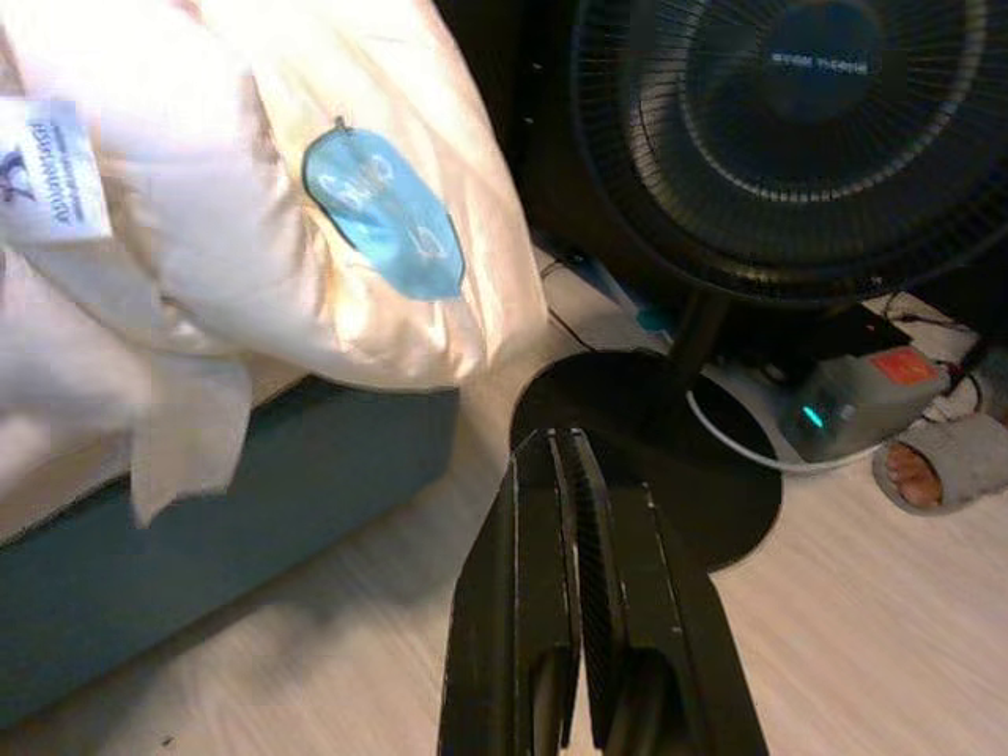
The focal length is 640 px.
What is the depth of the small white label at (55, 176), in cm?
17.5
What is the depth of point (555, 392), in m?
0.809
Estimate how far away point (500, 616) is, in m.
0.070
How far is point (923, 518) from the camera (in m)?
0.784
